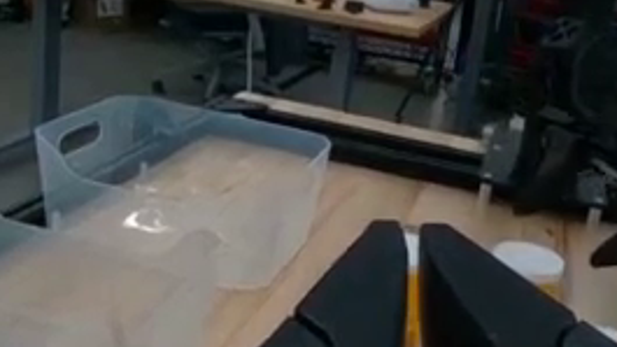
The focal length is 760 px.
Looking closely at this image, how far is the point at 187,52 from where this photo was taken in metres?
4.324

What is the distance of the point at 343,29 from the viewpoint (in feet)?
7.178

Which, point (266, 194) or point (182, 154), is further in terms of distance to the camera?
point (182, 154)

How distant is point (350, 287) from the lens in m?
0.082

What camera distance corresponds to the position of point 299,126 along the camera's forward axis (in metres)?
0.894

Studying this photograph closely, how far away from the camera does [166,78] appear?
3775mm

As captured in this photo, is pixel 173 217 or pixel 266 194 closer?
pixel 173 217

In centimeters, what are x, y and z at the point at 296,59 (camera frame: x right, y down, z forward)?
(-4.9, -52.0, 341.9)

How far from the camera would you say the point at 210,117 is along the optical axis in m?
0.811

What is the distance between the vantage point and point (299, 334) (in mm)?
72

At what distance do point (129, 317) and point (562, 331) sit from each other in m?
0.441

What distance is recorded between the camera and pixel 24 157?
2915 mm

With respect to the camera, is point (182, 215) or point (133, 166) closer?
point (182, 215)

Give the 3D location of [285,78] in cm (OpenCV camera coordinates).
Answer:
(-10.4, -44.6, 350.7)

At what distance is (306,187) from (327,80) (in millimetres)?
2938

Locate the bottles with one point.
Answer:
(413, 336)

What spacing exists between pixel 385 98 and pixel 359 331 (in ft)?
10.996

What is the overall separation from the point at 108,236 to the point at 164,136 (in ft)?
0.677
